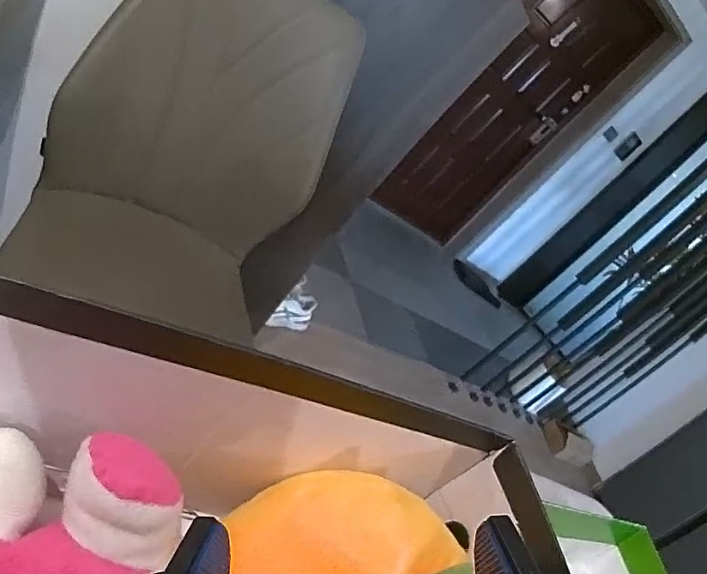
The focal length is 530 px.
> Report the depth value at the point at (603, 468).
2.34 metres
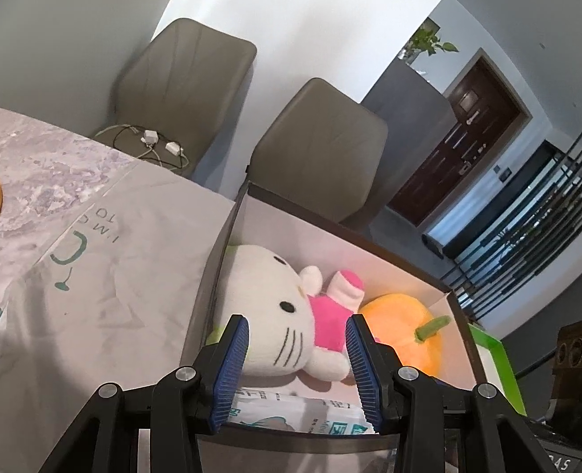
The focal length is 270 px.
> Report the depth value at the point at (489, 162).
2.41 metres
